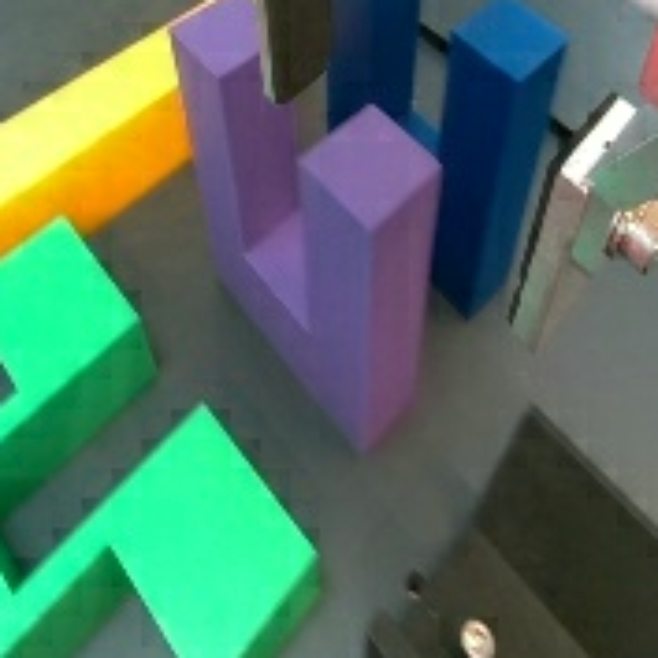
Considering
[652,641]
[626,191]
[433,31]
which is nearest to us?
[626,191]

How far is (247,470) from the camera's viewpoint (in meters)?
0.203

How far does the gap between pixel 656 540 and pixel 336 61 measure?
0.629 ft

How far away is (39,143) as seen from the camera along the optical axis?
270 millimetres

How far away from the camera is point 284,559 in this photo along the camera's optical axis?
0.188 meters

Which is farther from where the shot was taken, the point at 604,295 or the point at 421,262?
the point at 604,295

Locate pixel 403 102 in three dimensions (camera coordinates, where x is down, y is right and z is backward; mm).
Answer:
(-81, 35, -271)

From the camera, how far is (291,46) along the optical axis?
0.167 meters

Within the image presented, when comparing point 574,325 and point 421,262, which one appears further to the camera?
point 574,325

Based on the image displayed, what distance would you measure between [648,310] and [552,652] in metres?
0.137

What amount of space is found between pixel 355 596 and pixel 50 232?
170 millimetres

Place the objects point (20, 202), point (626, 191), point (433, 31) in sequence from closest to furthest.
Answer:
point (626, 191) < point (20, 202) < point (433, 31)

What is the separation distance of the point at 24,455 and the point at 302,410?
0.343 feet

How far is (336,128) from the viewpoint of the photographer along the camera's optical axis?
283 mm

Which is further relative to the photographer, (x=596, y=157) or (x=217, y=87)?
(x=217, y=87)

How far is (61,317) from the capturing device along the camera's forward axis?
0.767ft

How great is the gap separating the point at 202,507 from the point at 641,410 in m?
0.182

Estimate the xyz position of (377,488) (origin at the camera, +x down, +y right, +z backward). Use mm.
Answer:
(47, 19, -231)

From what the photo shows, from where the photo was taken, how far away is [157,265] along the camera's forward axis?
0.935 ft

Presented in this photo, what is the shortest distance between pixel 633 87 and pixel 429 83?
0.377 feet

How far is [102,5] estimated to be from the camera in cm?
33.7

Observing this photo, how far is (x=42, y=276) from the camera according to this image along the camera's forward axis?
0.244 m

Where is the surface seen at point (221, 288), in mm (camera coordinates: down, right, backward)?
(-15, -50, -278)
